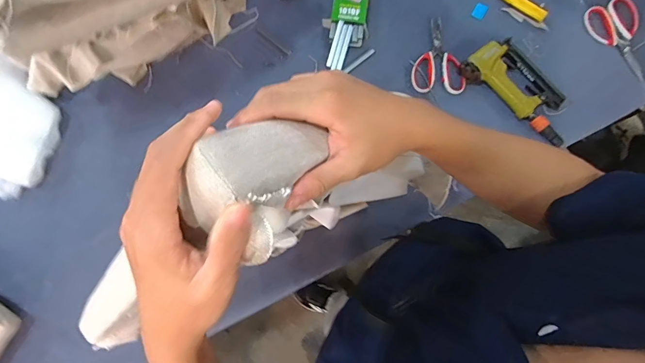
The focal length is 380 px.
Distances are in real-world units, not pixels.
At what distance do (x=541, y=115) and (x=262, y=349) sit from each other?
1281 mm

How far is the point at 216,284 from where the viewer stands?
234 millimetres

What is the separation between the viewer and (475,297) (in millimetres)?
327

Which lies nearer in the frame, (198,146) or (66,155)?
(198,146)

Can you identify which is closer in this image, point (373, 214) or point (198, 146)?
point (198, 146)

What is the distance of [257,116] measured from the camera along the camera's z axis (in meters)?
0.296

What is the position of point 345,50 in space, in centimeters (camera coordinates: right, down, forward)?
(5.1, -28.7, 83.8)

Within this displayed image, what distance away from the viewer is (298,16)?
88.2 centimetres

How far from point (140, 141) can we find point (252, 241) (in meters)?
0.723

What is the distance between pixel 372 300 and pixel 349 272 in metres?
0.253

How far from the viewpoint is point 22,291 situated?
0.769 m

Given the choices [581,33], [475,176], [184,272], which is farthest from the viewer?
[581,33]

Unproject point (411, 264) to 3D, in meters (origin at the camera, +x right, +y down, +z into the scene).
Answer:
(0.130, 0.121, 0.555)

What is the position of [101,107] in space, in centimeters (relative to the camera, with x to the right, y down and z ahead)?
(-48.9, -16.5, 84.6)

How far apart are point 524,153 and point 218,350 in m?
1.387

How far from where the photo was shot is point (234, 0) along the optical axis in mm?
838

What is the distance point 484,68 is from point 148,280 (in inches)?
31.13

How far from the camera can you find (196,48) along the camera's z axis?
0.861m

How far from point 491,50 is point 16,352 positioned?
44.35 inches

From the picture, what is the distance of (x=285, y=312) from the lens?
1.480 m

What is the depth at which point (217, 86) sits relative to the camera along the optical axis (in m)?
0.851

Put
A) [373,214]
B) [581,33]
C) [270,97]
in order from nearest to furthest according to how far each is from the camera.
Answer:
[270,97] → [373,214] → [581,33]

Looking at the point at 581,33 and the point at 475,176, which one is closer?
the point at 475,176
